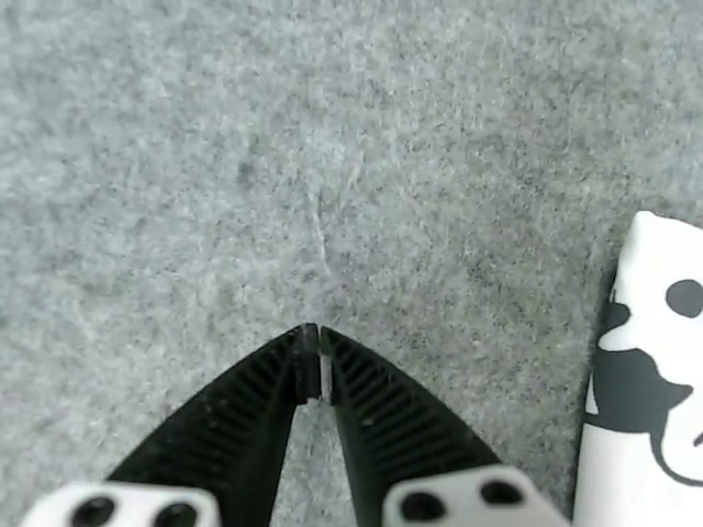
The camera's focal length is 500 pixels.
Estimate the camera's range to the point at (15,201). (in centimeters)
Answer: 13.5 centimeters
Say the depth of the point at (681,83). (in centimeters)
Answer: 15.6 centimeters
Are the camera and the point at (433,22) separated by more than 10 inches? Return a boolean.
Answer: False
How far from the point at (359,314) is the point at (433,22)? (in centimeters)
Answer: 8.9 centimeters
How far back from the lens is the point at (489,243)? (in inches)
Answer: 5.9 inches
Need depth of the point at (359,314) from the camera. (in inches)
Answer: 5.7 inches
